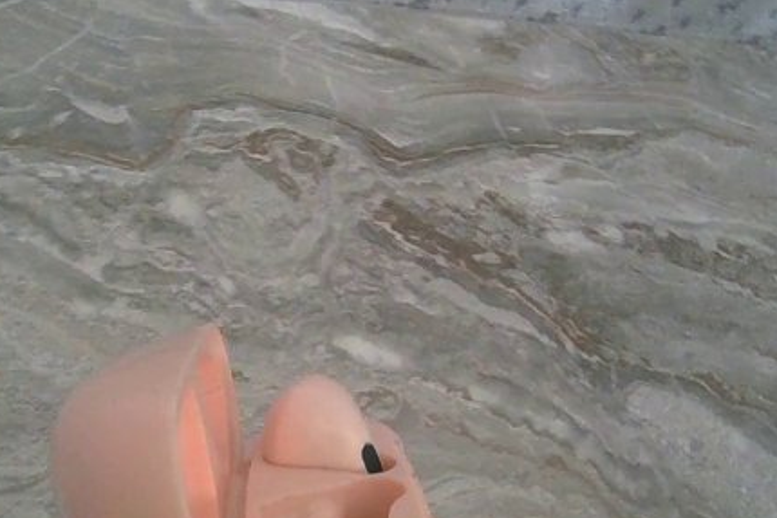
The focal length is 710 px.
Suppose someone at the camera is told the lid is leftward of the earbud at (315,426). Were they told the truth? Yes
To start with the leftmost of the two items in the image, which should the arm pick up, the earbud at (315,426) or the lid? The lid
